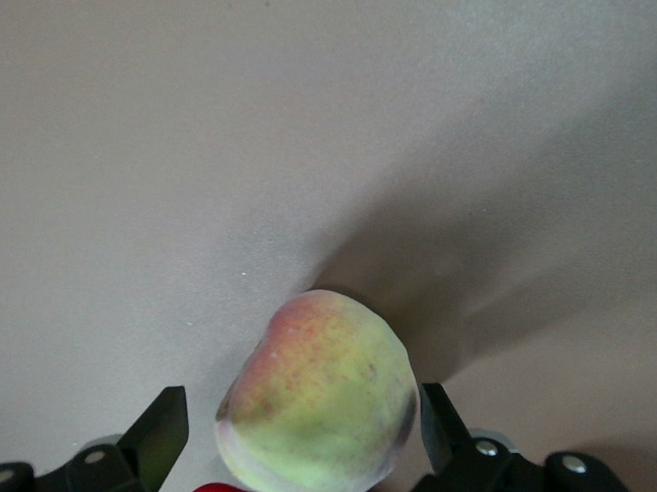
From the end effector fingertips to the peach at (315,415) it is 43 millimetres.
